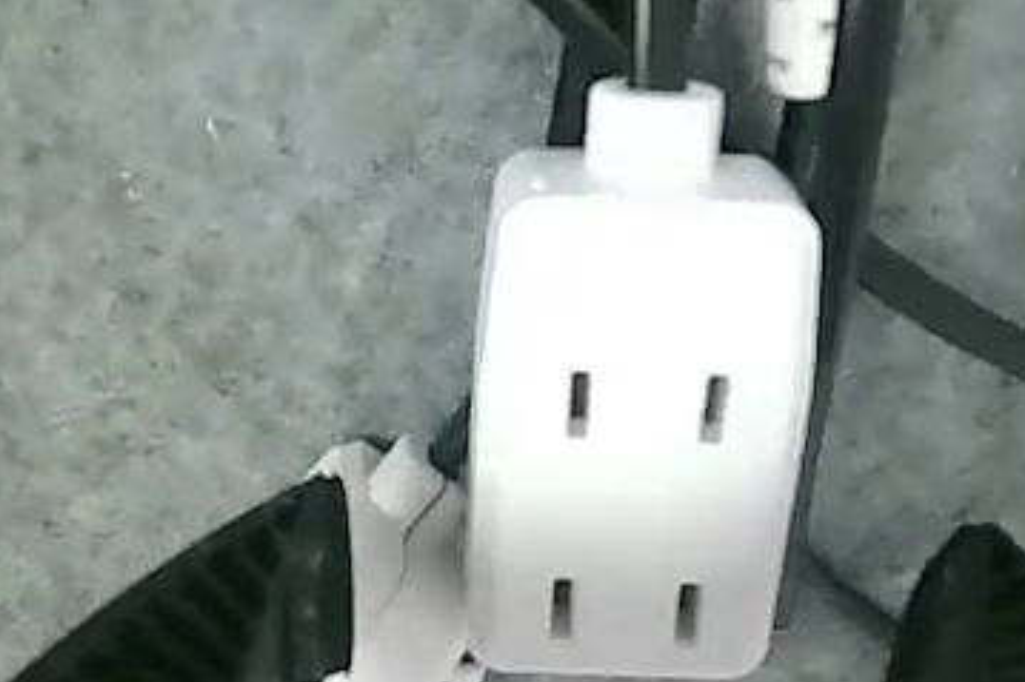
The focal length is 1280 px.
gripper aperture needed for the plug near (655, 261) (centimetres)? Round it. 3 centimetres.
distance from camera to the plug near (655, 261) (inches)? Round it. 4 inches.
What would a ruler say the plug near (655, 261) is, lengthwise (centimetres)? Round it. 6 centimetres.
